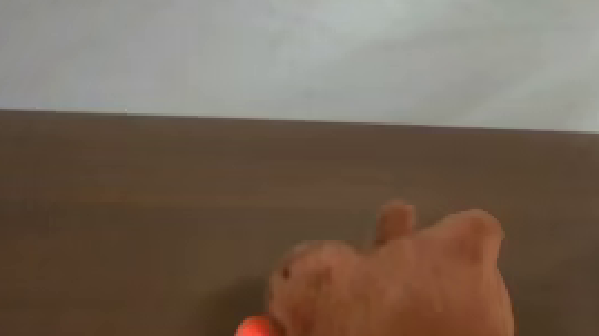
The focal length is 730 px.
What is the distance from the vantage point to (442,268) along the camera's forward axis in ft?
0.969

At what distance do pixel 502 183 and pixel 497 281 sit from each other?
240mm

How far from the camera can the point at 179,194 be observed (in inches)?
20.34

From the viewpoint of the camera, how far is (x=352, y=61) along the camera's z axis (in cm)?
60.8

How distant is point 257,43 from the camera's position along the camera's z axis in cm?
61.0

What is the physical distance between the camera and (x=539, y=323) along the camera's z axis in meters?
0.381

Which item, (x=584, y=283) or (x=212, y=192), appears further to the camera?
(x=212, y=192)

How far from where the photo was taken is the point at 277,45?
609 millimetres

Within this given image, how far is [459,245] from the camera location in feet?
0.994

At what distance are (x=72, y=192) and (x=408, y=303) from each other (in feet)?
1.003

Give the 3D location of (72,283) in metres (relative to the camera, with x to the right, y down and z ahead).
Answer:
(-0.125, 0.066, 0.428)

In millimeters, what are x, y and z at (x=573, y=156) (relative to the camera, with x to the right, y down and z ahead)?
(223, -10, 566)

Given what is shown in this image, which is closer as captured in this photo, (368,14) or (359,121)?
(368,14)

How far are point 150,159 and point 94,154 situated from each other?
43mm

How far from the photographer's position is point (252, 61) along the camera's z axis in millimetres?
617

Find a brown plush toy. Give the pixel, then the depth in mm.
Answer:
(395,323), 291 mm

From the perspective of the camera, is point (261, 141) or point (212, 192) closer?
point (212, 192)

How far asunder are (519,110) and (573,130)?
53 millimetres
